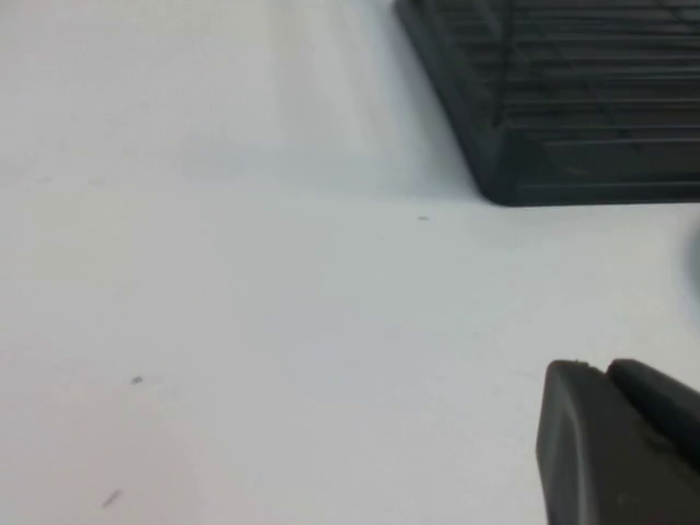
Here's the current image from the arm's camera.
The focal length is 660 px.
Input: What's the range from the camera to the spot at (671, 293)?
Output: The spot at (671, 293) sits about 33.3 centimeters away.
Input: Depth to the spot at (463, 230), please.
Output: Depth: 37.2 centimeters.
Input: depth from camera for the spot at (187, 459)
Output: The depth is 25.9 centimeters.
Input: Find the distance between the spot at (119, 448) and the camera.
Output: 26.3 centimeters or so.
